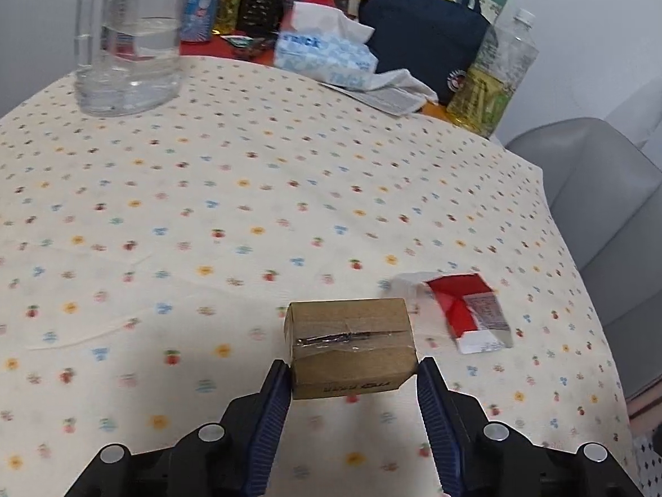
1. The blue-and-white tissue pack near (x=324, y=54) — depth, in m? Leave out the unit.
0.388
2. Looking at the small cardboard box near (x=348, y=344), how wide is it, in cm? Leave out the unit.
4.6
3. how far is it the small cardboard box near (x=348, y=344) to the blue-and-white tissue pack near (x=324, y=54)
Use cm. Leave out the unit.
41.9
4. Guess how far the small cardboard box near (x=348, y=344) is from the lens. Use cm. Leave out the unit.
12.2
